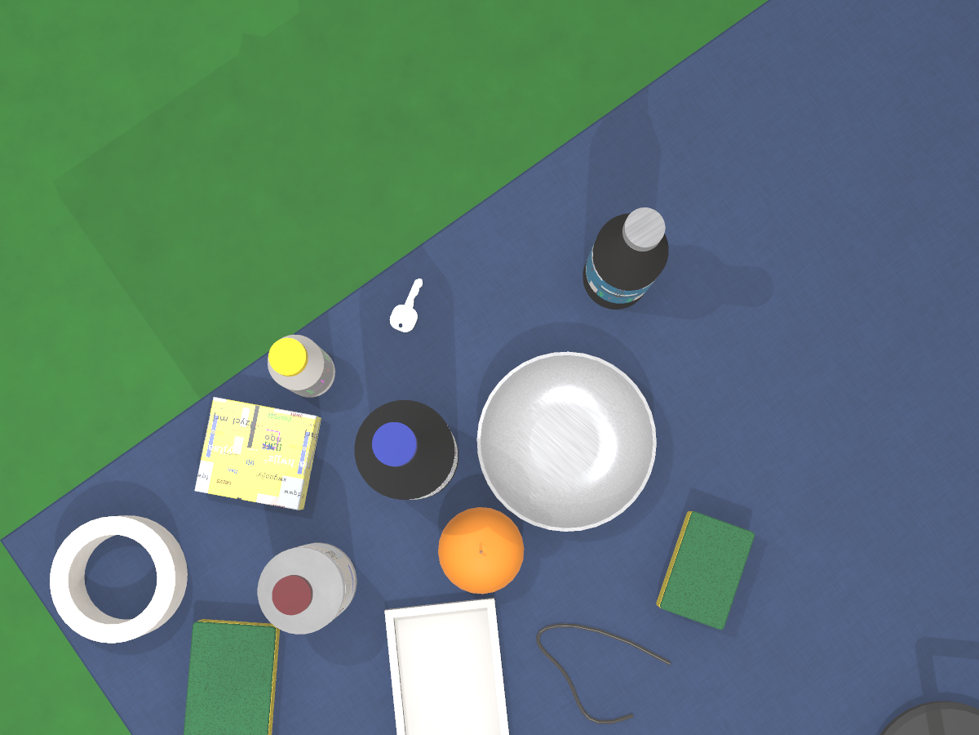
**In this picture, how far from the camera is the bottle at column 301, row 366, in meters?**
1.10 meters

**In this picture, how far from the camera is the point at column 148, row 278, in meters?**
2.11 meters

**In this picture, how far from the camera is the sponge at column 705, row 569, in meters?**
1.19 meters

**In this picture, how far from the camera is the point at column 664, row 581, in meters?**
1.21 meters

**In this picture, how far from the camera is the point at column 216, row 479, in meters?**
1.19 meters

